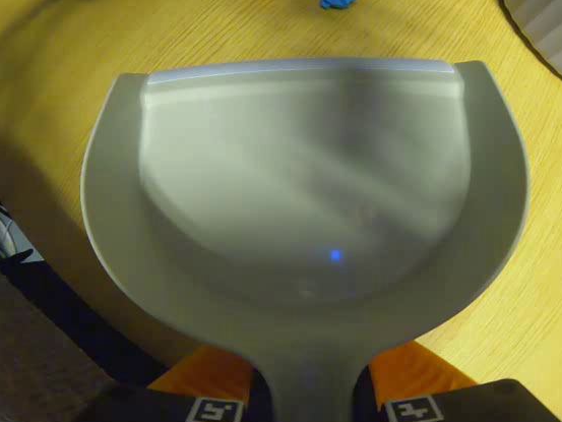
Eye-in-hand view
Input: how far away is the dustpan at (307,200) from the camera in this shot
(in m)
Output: 0.165 meters.
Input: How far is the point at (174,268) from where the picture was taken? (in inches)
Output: 6.0 inches.
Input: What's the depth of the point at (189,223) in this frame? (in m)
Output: 0.168 meters.
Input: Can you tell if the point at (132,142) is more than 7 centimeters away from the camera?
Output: Yes.
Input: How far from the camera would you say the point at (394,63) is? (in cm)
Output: 15.6 centimeters.
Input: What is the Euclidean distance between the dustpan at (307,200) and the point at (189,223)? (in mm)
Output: 63 millimeters.
